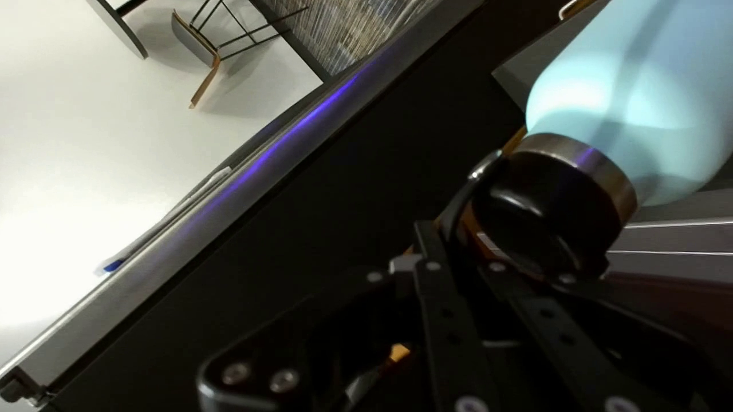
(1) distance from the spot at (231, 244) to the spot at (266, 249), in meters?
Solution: My estimate is 0.055m.
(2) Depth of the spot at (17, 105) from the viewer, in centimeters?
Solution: Its depth is about 245.3cm.
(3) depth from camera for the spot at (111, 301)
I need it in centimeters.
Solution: 61.8cm or so.
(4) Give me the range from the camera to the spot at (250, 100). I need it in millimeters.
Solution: The depth is 2873mm.
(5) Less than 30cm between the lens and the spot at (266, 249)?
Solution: no
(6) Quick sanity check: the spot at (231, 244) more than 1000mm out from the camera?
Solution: no
